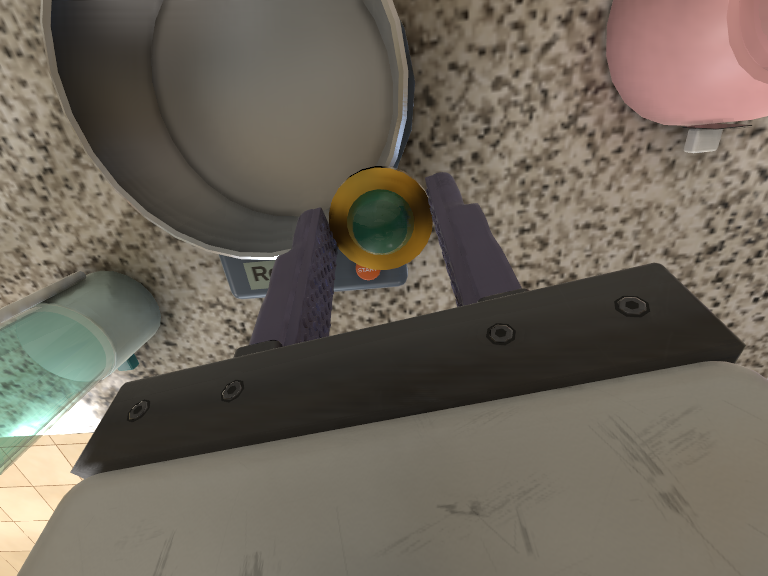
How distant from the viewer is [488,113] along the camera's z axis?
24.8cm

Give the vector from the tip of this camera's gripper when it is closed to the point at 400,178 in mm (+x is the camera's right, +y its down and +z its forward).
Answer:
(9, -11, -10)

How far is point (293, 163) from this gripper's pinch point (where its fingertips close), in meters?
0.105

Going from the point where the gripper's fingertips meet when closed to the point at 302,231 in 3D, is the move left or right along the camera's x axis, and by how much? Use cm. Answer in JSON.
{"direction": "left", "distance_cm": 2.8}

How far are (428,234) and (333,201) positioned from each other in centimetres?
4.2

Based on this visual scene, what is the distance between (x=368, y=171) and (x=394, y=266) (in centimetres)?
4.2

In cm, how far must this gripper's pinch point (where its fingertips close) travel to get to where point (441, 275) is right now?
16.4

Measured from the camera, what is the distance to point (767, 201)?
0.878 ft

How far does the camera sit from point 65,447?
174.6 cm

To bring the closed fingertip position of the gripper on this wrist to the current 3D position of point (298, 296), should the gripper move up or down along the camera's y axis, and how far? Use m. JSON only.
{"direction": "down", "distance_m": 0.034}

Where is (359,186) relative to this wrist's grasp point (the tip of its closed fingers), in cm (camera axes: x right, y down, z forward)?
(-0.7, -0.9, -0.8)

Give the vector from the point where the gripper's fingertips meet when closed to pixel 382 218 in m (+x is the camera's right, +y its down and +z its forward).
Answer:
(0.002, 0.005, -0.012)

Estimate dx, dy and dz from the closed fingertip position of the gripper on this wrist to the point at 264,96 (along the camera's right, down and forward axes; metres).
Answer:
(-0.068, -0.081, 0.059)

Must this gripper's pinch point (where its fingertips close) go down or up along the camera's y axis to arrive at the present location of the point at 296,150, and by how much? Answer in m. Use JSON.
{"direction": "up", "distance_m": 0.054}

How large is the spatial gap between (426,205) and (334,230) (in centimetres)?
4.0

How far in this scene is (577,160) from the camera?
10.21 inches

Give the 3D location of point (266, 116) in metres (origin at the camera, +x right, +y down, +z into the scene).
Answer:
(-0.071, -0.103, 0.213)

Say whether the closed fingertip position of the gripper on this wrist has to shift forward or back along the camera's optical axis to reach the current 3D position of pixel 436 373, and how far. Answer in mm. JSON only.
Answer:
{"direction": "back", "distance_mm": 92}

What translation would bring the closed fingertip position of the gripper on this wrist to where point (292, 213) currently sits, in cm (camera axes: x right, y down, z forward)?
(-6.0, -1.9, 9.0)

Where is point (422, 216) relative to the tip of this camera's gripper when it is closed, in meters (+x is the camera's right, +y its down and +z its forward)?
(0.018, 0.002, -0.004)
